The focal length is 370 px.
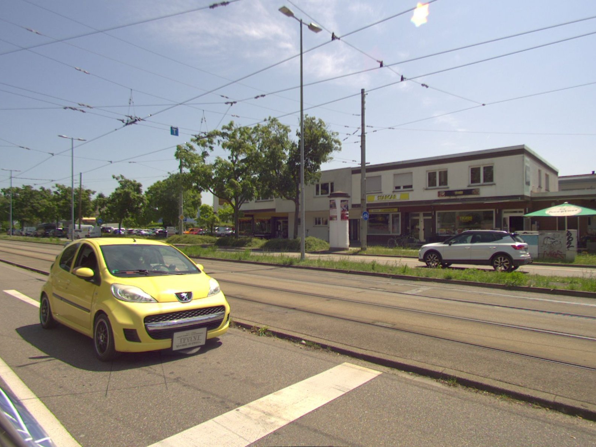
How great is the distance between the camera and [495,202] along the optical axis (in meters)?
25.3

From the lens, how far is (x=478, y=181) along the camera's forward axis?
3023cm

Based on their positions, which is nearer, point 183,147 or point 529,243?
point 529,243

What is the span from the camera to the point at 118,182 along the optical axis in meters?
55.9

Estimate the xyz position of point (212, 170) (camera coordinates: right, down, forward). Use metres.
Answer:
(-8.13, -4.93, 35.40)

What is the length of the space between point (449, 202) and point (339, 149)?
9.26 meters

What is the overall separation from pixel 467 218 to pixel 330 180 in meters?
12.7

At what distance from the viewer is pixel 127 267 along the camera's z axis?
6.21 metres

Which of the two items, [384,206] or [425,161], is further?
[384,206]

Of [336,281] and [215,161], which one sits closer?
[336,281]

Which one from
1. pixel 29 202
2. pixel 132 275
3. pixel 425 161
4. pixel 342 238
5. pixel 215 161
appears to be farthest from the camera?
pixel 29 202

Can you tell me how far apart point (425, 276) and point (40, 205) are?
73.3 metres

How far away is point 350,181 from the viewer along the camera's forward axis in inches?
1334

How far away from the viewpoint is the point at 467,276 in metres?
10.4

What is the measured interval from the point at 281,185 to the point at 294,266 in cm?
1548

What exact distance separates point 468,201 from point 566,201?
646 centimetres

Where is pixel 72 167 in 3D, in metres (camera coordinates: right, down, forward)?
(-21.87, -5.32, 36.61)

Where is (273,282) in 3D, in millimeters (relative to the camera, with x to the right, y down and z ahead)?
(-732, 1692, 11093)

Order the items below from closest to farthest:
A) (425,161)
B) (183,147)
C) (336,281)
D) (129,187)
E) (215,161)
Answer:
(336,281) → (425,161) → (215,161) → (183,147) → (129,187)

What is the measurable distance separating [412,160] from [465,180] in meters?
4.46

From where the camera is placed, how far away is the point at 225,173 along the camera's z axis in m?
30.5

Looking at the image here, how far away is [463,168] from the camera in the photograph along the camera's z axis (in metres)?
27.1

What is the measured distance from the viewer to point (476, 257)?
13909 mm
